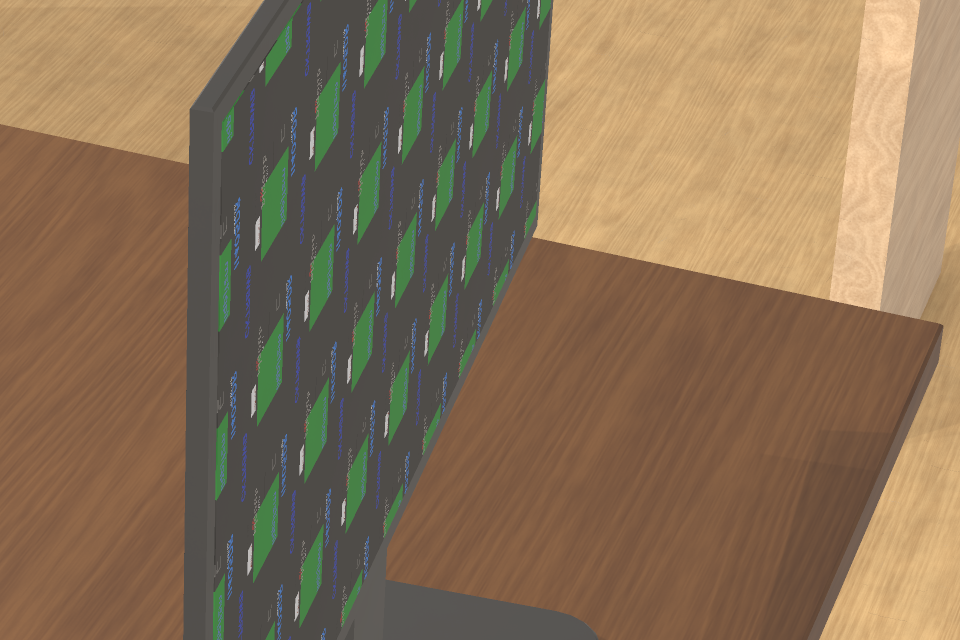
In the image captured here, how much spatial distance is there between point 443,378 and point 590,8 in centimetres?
217.3

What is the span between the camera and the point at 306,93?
1.231m

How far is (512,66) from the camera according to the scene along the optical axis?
1.620 m

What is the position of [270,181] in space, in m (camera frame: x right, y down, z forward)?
(-0.071, -0.047, 1.201)

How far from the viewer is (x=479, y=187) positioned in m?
1.589

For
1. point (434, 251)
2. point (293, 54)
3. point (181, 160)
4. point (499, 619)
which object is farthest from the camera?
point (181, 160)

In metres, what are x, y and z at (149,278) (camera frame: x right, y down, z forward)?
(-0.181, -0.023, 1.927)

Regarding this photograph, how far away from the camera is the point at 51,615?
65.29 inches

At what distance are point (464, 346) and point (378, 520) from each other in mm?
154

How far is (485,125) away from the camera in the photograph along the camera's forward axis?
1.578m

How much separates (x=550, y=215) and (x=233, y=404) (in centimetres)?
214.3

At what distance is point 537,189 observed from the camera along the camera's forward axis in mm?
1746

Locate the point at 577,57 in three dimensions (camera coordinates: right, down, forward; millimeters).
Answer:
(100, -270, 3621)

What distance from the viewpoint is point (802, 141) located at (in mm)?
3491

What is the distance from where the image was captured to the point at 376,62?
133.4 centimetres

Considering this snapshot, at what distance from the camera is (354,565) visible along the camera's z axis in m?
1.454

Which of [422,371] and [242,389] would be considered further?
[422,371]

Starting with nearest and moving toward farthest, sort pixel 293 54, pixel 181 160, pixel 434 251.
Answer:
pixel 293 54, pixel 434 251, pixel 181 160

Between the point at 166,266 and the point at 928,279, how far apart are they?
1.389 meters

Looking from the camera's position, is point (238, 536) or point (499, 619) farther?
point (499, 619)

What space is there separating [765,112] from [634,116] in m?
0.135

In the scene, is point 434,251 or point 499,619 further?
point 499,619

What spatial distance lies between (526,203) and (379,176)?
1.156 feet
